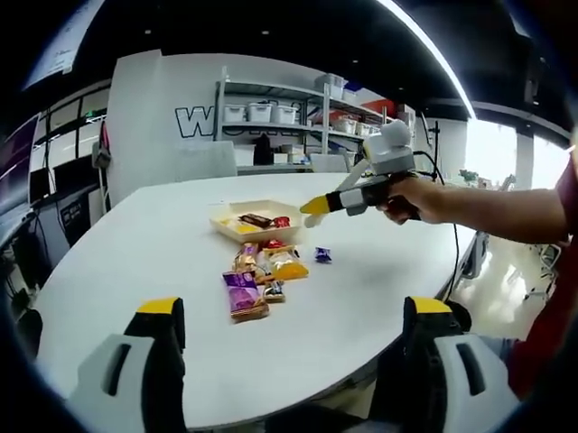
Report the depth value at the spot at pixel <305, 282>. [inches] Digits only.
10.1
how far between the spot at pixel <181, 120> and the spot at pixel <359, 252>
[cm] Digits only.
279.2
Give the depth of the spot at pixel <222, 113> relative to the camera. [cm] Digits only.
184.8
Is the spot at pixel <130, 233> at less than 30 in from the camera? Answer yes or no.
Yes.
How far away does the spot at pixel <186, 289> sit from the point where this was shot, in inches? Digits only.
8.6
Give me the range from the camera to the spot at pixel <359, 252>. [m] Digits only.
0.338
